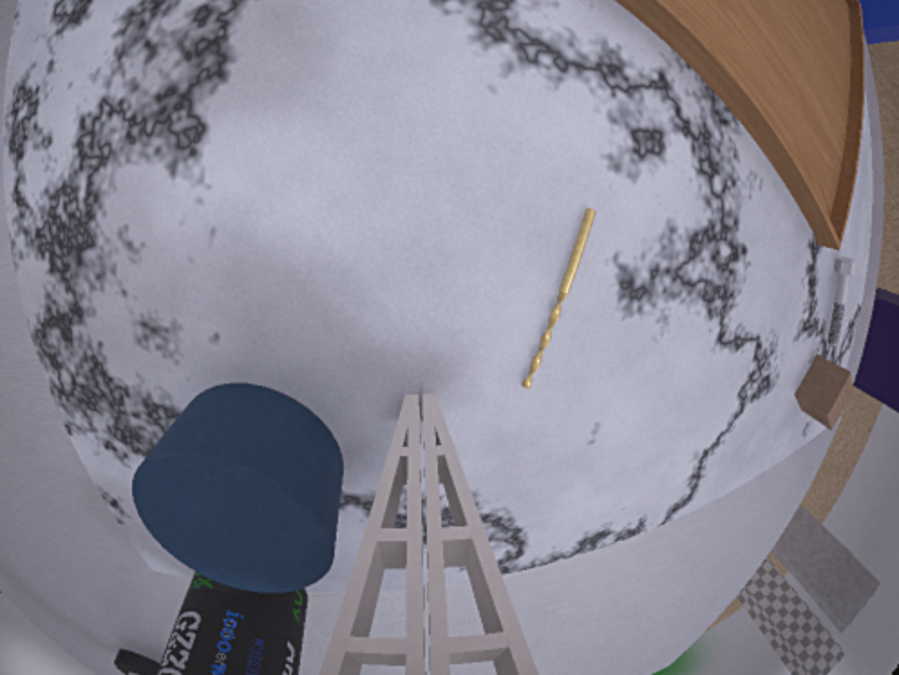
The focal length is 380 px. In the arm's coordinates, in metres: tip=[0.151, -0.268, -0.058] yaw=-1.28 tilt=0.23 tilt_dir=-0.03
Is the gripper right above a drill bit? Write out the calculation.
Drill bit: pixel (563, 292)
Spot straight below the gripper: (420, 404)
Offset right in the picture ≈ 0.041 m
Offset up in the picture ≈ 0.033 m
Picture right, in the arm's axes = (cos(yaw), sin(yaw)) = (cos(-1.28), sin(-1.28)) = (0.287, -0.958)
Picture up, in the arm's axes = (-sin(yaw), cos(yaw)) = (0.958, 0.287)
Move = offset right × picture right + offset up × picture up = 0.041 × (0.287, -0.958) + 0.033 × (0.958, 0.287) = (0.043, -0.030) m
New position = tip + move = (0.151, -0.268) + (0.043, -0.030) = (0.194, -0.298) m
Distance to move = √(0.043² + (-0.030)²) = 0.052 m
Lined up (within 0.02 m)? 0.052 ≥ 0.02, so no
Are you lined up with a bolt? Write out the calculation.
Bolt: pixel (840, 295)
Spot straight below the gripper: (420, 404)
Offset right in the picture ≈ 0.229 m
Offset up in the picture ≈ 0.022 m
Picture right, in the arm's axes = (cos(yaw), sin(yaw)) = (cos(-1.28), sin(-1.28)) = (0.287, -0.958)
Picture up, in the arm's axes = (-sin(yaw), cos(yaw)) = (0.958, 0.287)
Move = offset right × picture right + offset up × picture up = 0.229 × (0.287, -0.958) + 0.022 × (0.958, 0.287) = (0.087, -0.213) m
New position = tip + move = (0.151, -0.268) + (0.087, -0.213) = (0.238, -0.481) m
Distance to move = √(0.087² + (-0.213)²) = 0.230 m
Lined up (within 0.02 m)? 0.230 ≥ 0.02, so no
